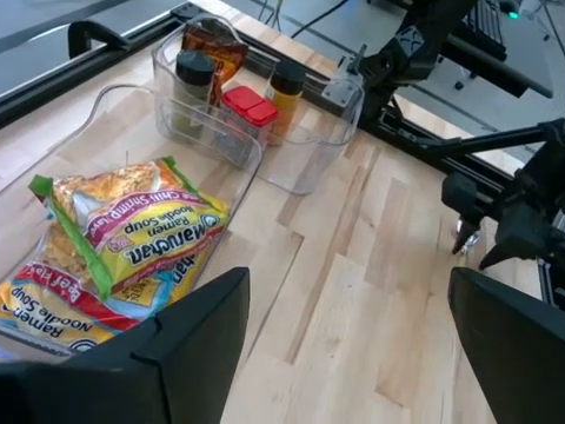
> Looking at this photo, what's the depth of the surface at column 252, row 201?
[A] 0.772 meters
[B] 1.208 meters
[C] 0.493 meters
[C] 0.493 meters
> Looking at this photo, what's the depth of the surface at column 230, row 356?
[A] 0.090 meters
[B] 0.055 meters
[C] 0.148 meters
[D] 0.242 meters
[A] 0.090 meters
> Looking at this photo, what's the depth of the surface at column 383, row 33?
[A] 30.270 meters
[B] 6.775 meters
[C] 14.321 meters
[D] 3.205 meters
[D] 3.205 meters
> Looking at this photo, what's the depth of the surface at column 297, row 331?
[A] 0.400 meters
[B] 0.207 meters
[C] 0.108 meters
[D] 0.771 meters
[A] 0.400 meters
> Looking at this photo, what's the depth of the surface at column 545, row 106?
[A] 5.204 meters
[B] 3.265 meters
[B] 3.265 meters
> Looking at this photo, what's the depth of the surface at column 285, row 22?
[A] 5.547 meters
[B] 11.049 meters
[C] 2.785 meters
[C] 2.785 meters
